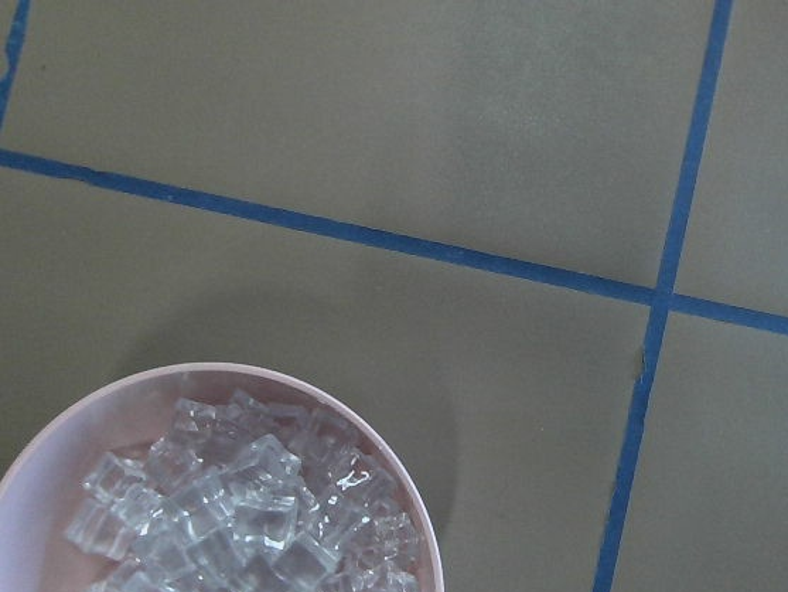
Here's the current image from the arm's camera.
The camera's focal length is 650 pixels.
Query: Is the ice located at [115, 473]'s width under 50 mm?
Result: yes
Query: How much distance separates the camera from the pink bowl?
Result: 313 mm or so.
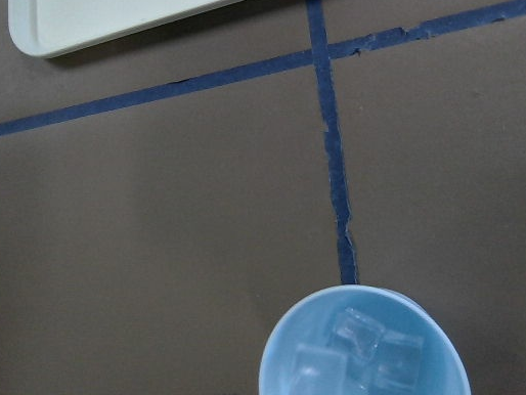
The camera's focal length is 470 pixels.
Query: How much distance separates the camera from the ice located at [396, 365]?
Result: 232 mm or so.
